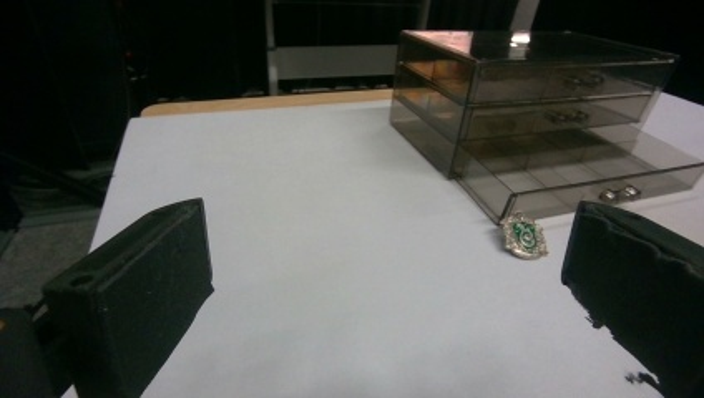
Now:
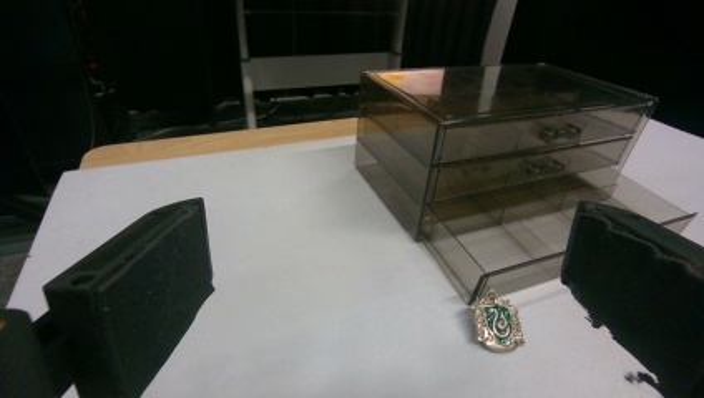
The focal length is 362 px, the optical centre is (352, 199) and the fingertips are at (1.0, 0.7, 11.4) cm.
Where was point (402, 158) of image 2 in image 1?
[437, 104]
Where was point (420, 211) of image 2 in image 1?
[454, 149]
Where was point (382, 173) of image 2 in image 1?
[417, 127]
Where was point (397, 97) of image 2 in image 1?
[433, 47]
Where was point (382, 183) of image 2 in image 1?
[417, 135]
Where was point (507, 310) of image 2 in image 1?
[533, 226]
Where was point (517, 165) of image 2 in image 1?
[543, 112]
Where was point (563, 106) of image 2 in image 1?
[588, 58]
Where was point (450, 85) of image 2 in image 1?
[481, 41]
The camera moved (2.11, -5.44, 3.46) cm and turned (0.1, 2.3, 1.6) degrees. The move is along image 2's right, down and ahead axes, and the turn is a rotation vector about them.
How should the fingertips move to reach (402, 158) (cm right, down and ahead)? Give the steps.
Match in image 1: (437, 104)
Lens distortion: small
Corrected for the turn = (437, 104) rotated by (-0.1, -2.3, -1.6) degrees = (419, 103)
Parallax in y = 103 - 158 = -55 px
Pixels from centre = 103 - 199 = -96 px
Depth = (focal length * move down - pixels from centre * move ahead) / parallax = (362 * (-5.44) - (-96) * 3.46) / (-55) = (-1969.28 - (-332.16)) / (-55) = -1637.12 / (-55) = 29.8 cm
Right of the camera = (x - centre x) * depth / focal length = (402 - 352) * 29.8 / 362 = 4.1 cm
Down from the camera = (y - centre y) * depth / focal length = (158 - 199) * 29.8 / 362 = -3.4 cm
Offset = (right, down, depth) - fingertips = (4.1, -3.4, 29.8) - (1.0, 0.7, 11.4) = (3.1, -4.1, 18.4) cm
Between the fingers? no
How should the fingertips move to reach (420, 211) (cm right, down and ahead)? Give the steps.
Match in image 1: (454, 149)
Lens distortion: small
Corrected for the turn = (454, 149) rotated by (-0.1, -2.3, -1.6) degrees = (437, 148)
Parallax in y = 148 - 211 = -63 px
Pixels from centre = 148 - 199 = -51 px
Depth = (focal length * move down - pixels from centre * move ahead) / parallax = (362 * (-5.44) - (-51) * 3.46) / (-63) = (-1969.28 - (-176.46)) / (-63) = -1792.82 / (-63) = 28.5 cm
Right of the camera = (x - centre x) * depth / focal length = (420 - 352) * 28.5 / 362 = 5.4 cm
Down from the camera = (y - centre y) * depth / focal length = (211 - 199) * 28.5 / 362 = 0.9 cm
Offset = (right, down, depth) - fingertips = (5.4, 0.9, 28.5) - (1.0, 0.7, 11.4) = (4.4, 0.2, 17.1) cm
Between the fingers? no
